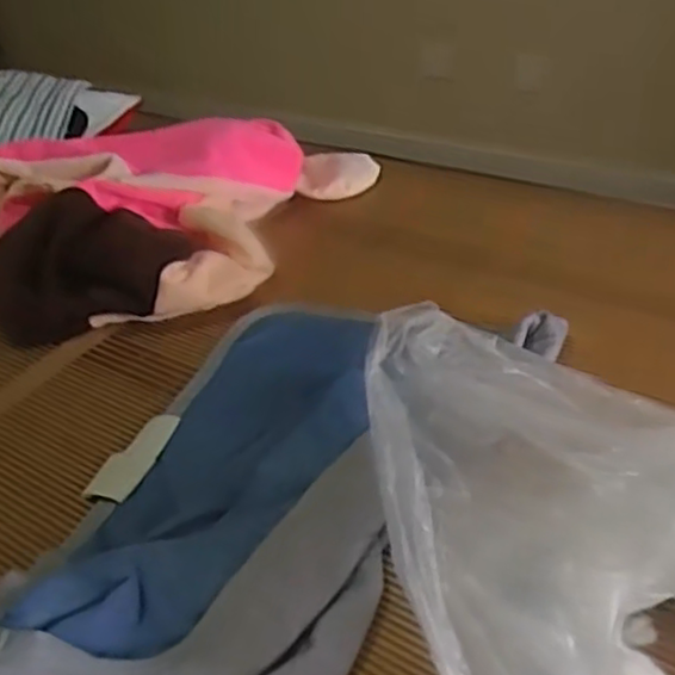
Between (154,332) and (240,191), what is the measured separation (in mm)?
209

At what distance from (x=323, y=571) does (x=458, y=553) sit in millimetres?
178

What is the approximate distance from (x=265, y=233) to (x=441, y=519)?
24.19 inches

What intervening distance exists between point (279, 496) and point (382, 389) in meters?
0.281

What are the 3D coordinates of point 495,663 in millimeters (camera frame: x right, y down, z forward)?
(71, 147, 361)

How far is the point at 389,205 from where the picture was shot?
101.3 cm

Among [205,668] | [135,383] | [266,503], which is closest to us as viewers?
[205,668]

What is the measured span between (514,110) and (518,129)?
0.061 m

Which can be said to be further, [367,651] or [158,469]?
[158,469]

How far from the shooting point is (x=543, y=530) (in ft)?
1.288

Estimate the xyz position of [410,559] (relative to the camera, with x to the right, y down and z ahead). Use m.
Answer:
(0.032, 0.096, 0.347)

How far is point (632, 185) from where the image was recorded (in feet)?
7.534

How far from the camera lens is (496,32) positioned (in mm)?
2412

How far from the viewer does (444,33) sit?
2.491 metres

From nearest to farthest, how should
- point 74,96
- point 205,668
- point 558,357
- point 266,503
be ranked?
1. point 205,668
2. point 266,503
3. point 558,357
4. point 74,96

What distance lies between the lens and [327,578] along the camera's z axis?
1.759ft

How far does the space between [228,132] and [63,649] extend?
72.2 centimetres

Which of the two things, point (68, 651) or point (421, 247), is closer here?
point (68, 651)

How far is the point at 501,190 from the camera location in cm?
104.3

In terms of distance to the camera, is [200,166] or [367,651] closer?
[367,651]

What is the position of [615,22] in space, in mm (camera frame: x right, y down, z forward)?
(691, -780, 2112)

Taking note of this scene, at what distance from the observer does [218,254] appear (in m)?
0.842

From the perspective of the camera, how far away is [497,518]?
0.392m
